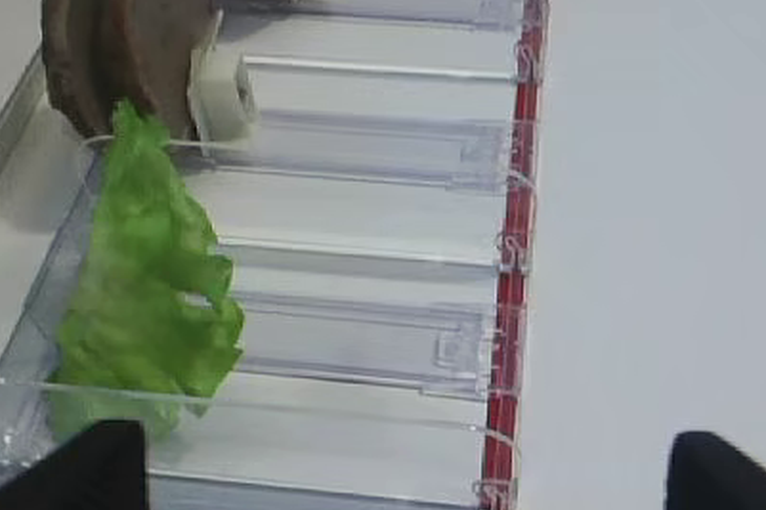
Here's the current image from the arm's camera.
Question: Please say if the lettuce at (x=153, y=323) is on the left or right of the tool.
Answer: Left

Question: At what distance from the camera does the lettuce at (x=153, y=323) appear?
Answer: 29.8 centimetres

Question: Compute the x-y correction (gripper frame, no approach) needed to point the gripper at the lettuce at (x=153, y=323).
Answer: 8.4 centimetres to the left, 5.4 centimetres down

